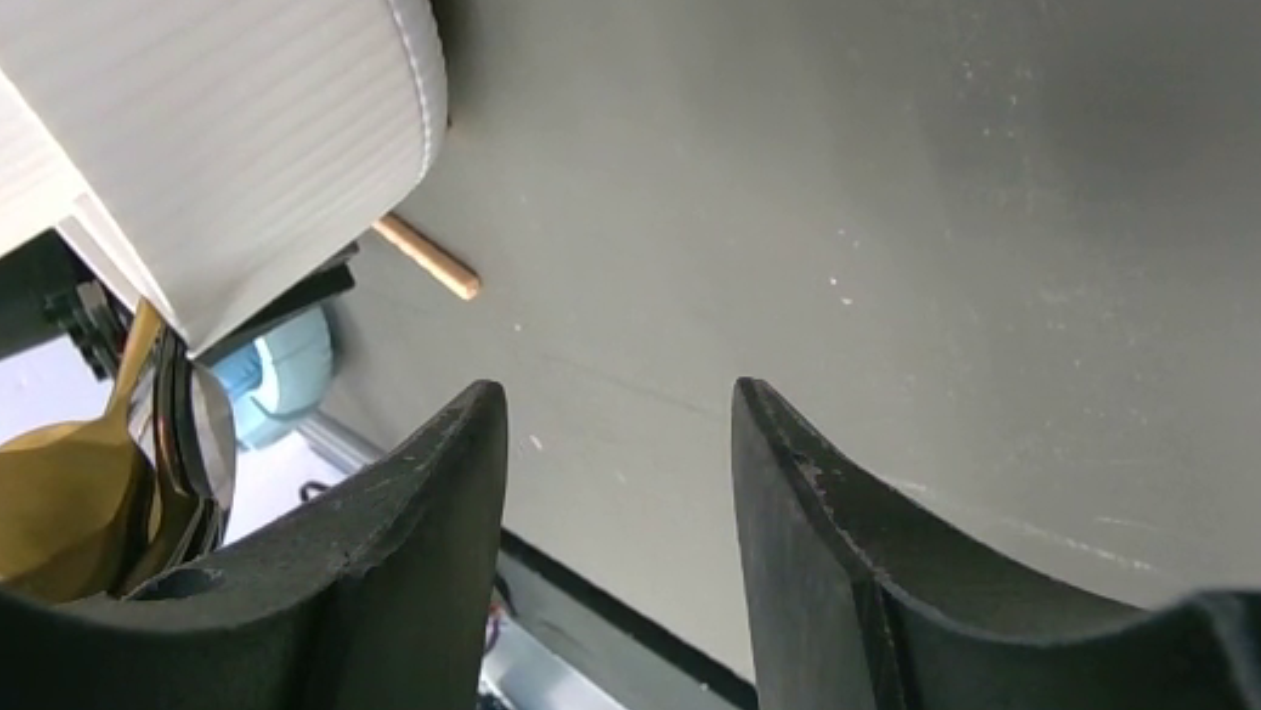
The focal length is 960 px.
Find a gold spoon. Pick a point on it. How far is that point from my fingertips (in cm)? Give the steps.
Where the fingertips would meet: at (617, 397), depth: about 14.9 cm
Gold spoon: at (44, 516), depth: about 17.9 cm
Ahead = object depth - fingertip depth = 17.9 - 14.9 = 3.0 cm
Right of the fingertips: about -10.9 cm
Down from the fingertips: about 2.7 cm
Straight-line distance = sqrt(ahead^2 + right^2 + down^2) = sqrt(3.0^2 + (-10.9)^2 + 2.7^2) = 11.6 cm
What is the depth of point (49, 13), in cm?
16.0
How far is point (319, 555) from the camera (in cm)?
8.0
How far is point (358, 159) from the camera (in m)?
0.212
